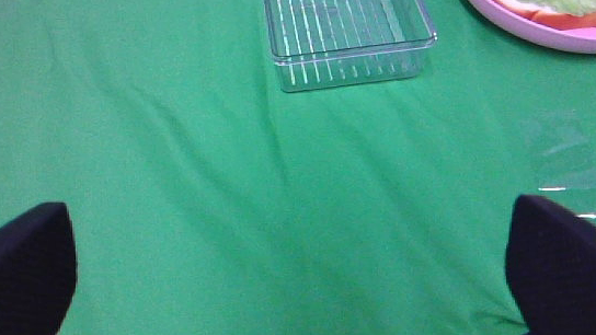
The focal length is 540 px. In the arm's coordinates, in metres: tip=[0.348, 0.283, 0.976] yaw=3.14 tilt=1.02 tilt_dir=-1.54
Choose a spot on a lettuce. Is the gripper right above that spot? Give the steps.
Lettuce: at (571, 0)
Going straight down, the gripper lands: below the picture
Error right in the picture ≈ 0.243 m
Error up in the picture ≈ 0.307 m
Picture right, in the arm's axes = (cos(yaw), sin(yaw)) = (cos(3.14), sin(3.14)) = (-1.000, 0.002)
Picture up, in the arm's axes = (-sin(yaw), cos(yaw)) = (-0.002, -1.000)
Move = error right × picture right + error up × picture up = 0.243 × (-1.000, 0.002) + 0.307 × (-0.002, -1.000) = (-0.244, -0.307) m
New position = tip + move = (0.348, 0.283) + (-0.244, -0.307) = (0.104, -0.024) m
Distance to move = √((-0.244)² + (-0.307)²) = 0.392 m
Lined up (within 0.02 m)? 0.392 ≥ 0.02, so no
